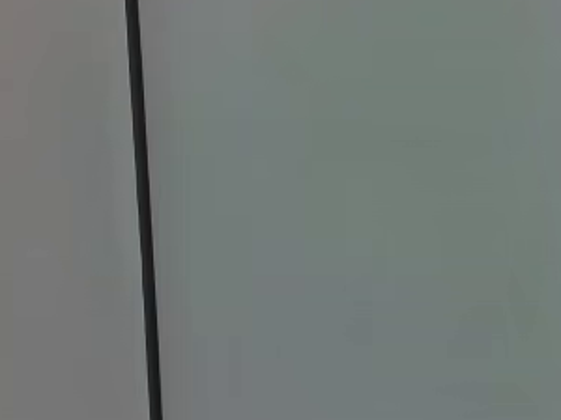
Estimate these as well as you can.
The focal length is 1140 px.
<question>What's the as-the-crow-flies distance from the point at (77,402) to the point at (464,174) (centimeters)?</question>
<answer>15.2 cm</answer>
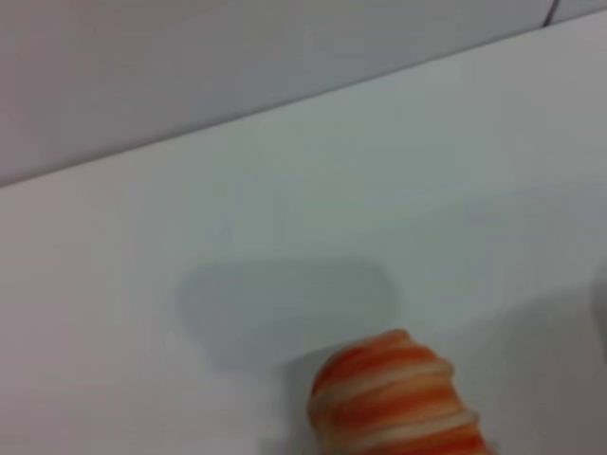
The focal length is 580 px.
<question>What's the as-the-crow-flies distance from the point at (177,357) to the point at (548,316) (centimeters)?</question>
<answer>20.3 cm</answer>
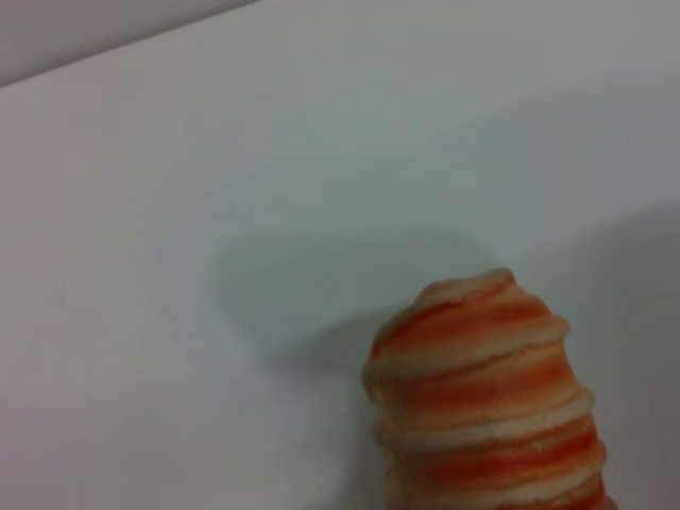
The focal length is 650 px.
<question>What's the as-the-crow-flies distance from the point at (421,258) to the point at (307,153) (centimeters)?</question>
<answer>7.8 cm</answer>
